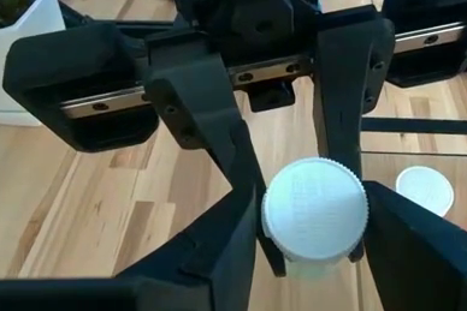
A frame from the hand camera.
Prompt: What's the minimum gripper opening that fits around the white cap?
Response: 1.0 in

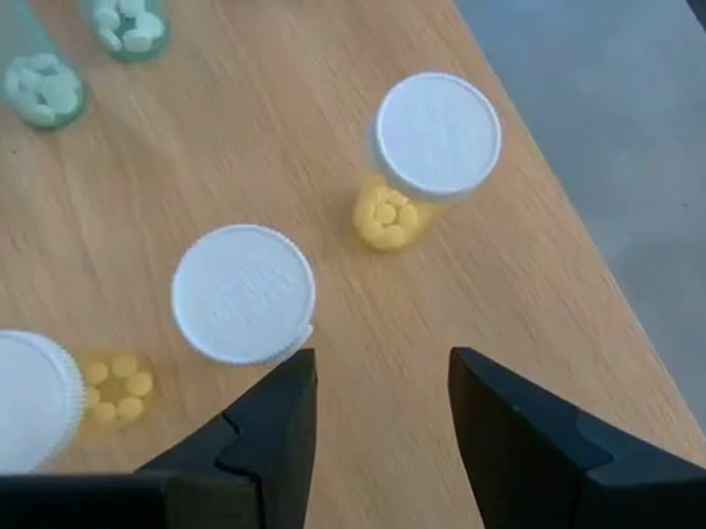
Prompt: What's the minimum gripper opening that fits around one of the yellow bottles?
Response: 1.0 in

